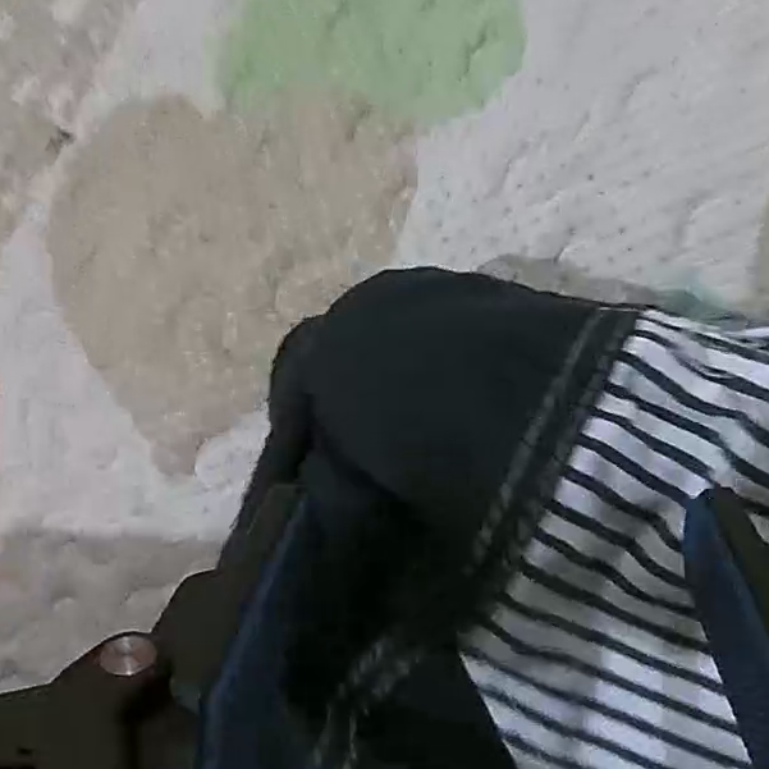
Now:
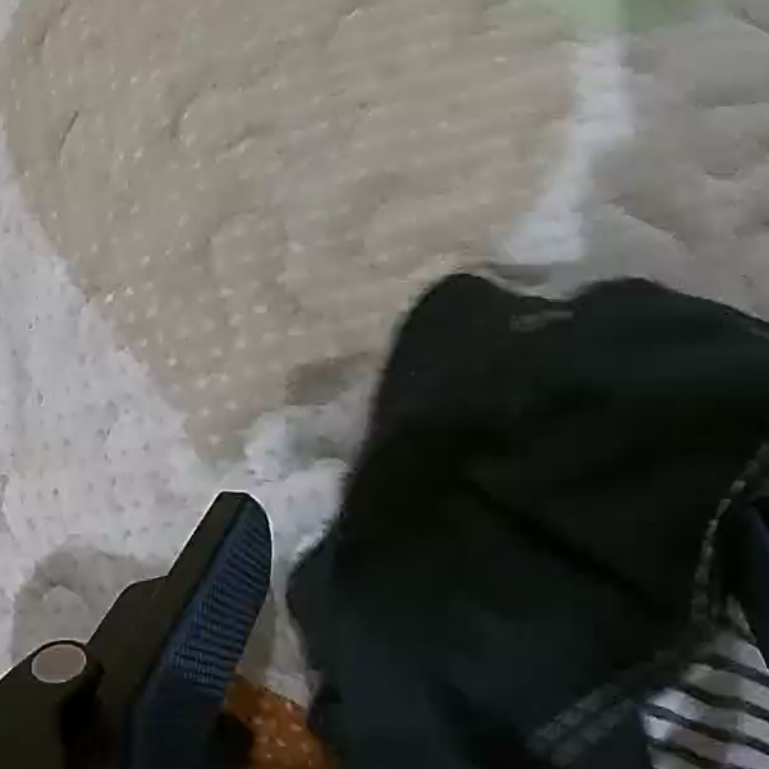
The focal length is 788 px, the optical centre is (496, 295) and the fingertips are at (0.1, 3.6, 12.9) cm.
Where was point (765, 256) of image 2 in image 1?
[576, 256]
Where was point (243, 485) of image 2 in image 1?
[191, 494]
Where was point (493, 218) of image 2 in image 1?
[360, 269]
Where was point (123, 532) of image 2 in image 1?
[110, 541]
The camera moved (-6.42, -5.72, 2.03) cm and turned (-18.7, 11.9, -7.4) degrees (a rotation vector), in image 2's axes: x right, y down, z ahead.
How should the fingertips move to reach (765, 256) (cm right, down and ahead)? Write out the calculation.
In image 1: (576, 256)
Lens distortion: small
Without the rotation = (576, 256) rotated by (18.7, -11.9, 7.4) degrees = (433, -15)
Shift in x = 433 - 765 = -332 px
Pixels from centre = 433 - 496 = -63 px
Depth = (focal length * move right - pixels from centre * move ahead) / shift = (788 * (-6.42) - (-63) * 2.03) / (-332) = (-5058.96 - (-127.89)) / (-332) = -4931.07 / (-332) = 14.9 cm
Right of the camera ≈ 5.3 cm
Down from the camera ≈ -0.8 cm
From the fingertips = (right, down, depth) - fingertips = (5.3, -0.8, 14.9) - (0.1, 3.6, 12.9) = (5.2, -4.4, 2.0) cm
Between the fingers? no
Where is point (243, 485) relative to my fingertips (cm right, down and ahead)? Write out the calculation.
In image 1: (191, 494)
Lens distortion: significant, but it mostly cancels in the depth
Without the rotation = (191, 494) rotated by (18.7, -11.9, 7.4) degrees = (-17, 184)
Shift in y = 184 - 485 = -301 px
Pixels from centre = 184 - 295 = -111 px
Depth = (focal length * move down - pixels from centre * move ahead) / shift = (788 * (-5.72) - (-111) * 2.03) / (-301) = (-4507.36 - (-225.33)) / (-301) = -4282.03 / (-301) = 14.2 cm
Right of the camera ≈ -4.8 cm
Down from the camera ≈ 3.6 cm
From the fingertips = (right, down, depth) - fingertips = (-4.8, 3.6, 14.2) - (0.1, 3.6, 12.9) = (-4.9, 0.0, 1.3) cm
Between the fingers? maybe
